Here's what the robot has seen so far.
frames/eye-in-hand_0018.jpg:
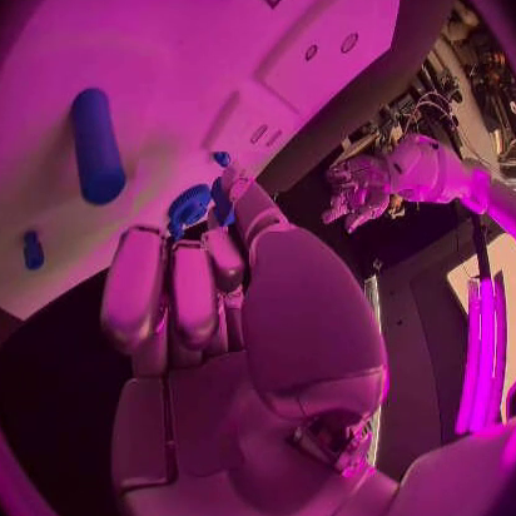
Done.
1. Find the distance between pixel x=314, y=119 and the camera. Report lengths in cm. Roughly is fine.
22 cm
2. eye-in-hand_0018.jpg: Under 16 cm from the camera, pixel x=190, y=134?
Yes
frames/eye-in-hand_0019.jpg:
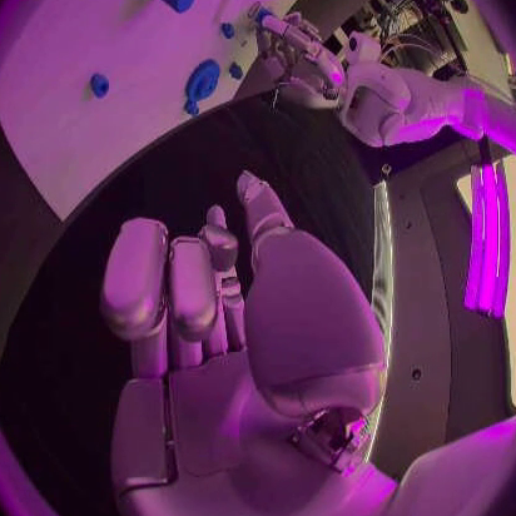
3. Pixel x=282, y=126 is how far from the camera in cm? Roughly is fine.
100 cm
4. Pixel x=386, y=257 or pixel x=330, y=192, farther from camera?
Pixel x=386, y=257
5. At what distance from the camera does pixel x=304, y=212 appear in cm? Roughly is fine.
96 cm
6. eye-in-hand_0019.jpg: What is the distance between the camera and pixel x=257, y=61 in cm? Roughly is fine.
26 cm
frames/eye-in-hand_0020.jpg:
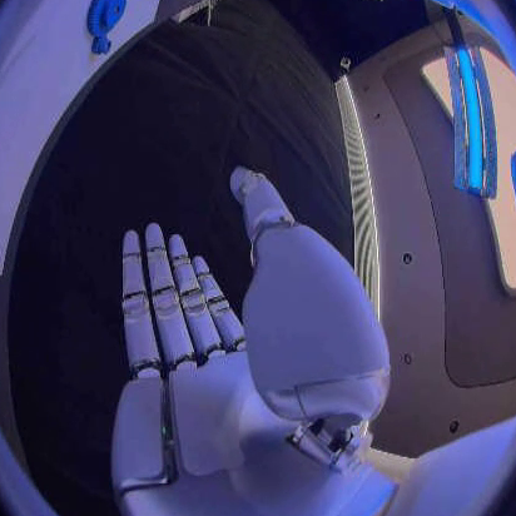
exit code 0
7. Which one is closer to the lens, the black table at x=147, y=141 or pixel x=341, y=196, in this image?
The black table at x=147, y=141
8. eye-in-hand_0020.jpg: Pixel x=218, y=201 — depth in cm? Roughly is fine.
60 cm
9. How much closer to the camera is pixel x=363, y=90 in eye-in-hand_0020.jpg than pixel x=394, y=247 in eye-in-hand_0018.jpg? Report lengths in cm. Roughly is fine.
64 cm
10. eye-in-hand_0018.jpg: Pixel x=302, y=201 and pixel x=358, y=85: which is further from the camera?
Pixel x=302, y=201
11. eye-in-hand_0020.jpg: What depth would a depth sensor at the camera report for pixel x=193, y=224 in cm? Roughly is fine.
54 cm
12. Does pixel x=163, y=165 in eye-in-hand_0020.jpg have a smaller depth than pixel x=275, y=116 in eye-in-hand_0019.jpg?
Yes
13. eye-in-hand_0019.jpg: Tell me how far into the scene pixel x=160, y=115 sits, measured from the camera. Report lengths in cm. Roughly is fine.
18 cm
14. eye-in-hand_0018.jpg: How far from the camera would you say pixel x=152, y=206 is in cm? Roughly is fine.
15 cm
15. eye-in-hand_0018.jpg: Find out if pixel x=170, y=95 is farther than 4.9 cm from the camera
Yes
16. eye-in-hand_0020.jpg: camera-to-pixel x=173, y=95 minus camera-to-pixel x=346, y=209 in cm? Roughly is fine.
-78 cm
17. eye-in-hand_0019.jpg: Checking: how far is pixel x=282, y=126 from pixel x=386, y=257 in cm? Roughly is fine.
156 cm
